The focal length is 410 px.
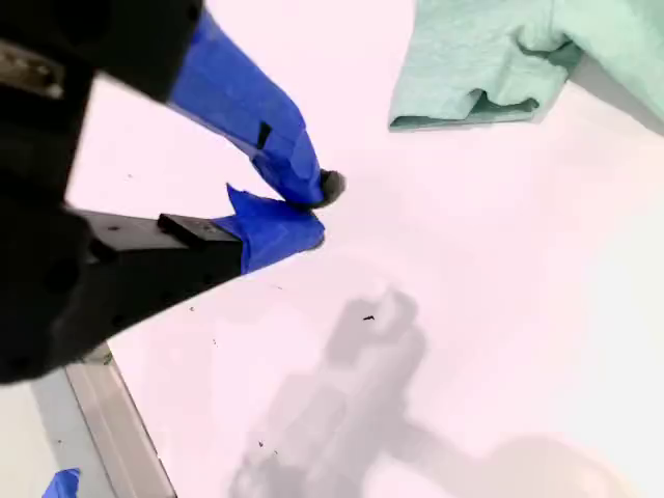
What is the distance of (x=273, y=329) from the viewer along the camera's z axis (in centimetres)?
21.9

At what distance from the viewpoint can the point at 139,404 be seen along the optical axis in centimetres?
27.2

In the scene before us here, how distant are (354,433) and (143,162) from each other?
247 mm

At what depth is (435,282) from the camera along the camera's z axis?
0.574 feet

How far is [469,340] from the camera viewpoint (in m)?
0.160

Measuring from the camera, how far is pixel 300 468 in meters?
0.191

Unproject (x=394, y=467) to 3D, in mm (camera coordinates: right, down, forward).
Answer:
(24, 87, 165)

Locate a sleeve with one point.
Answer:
[467,73]

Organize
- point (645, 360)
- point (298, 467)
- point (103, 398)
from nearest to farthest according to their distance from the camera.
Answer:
point (645, 360), point (298, 467), point (103, 398)

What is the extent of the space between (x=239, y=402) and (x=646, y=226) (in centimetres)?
20.0

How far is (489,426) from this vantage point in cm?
14.8

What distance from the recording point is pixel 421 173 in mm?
190

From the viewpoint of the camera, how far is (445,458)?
0.154m

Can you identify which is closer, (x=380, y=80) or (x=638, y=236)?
(x=638, y=236)

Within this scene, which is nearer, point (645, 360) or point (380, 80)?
point (645, 360)

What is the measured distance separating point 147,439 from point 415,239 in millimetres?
214

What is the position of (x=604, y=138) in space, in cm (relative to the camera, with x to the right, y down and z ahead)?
(9.9, -4.3, 14.9)

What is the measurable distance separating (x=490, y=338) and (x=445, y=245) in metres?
0.043
